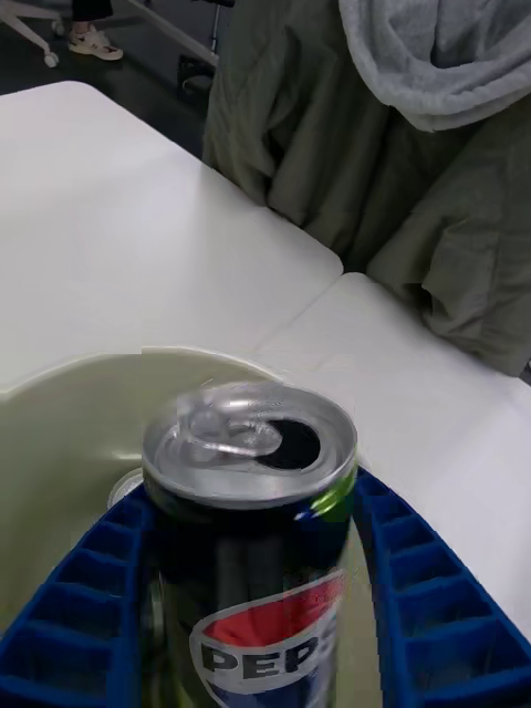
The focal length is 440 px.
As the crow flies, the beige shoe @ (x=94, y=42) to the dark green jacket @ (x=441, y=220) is 2555 mm.
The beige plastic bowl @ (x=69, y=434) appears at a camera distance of 226 mm.
